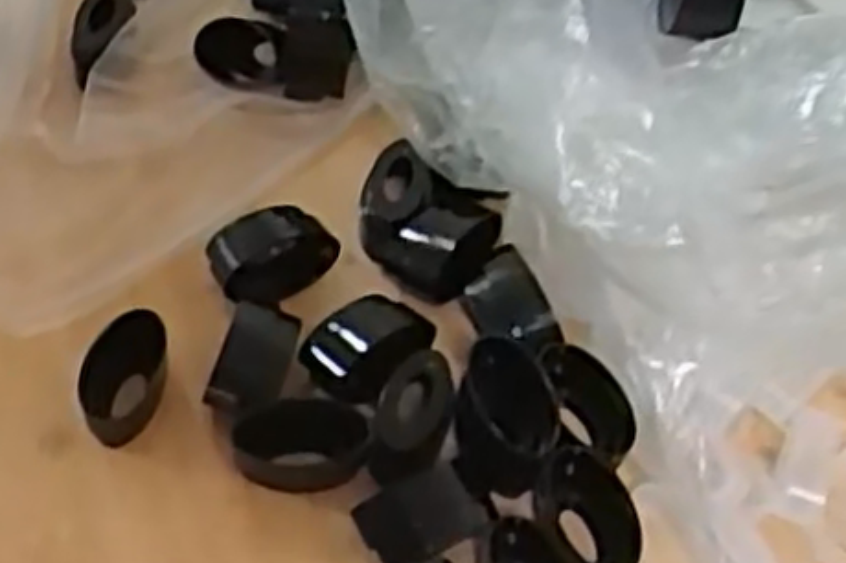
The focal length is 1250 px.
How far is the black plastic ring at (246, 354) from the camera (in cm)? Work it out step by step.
Edges: (272, 307), (230, 418)
Real span ≈ 3.2 cm
Span in the image = √((272 - 230)² + (418 - 307)²) = 119 px
Distance = focal length · real span / span in the image = 1250 · 3.2 / 119 = 33.6 cm
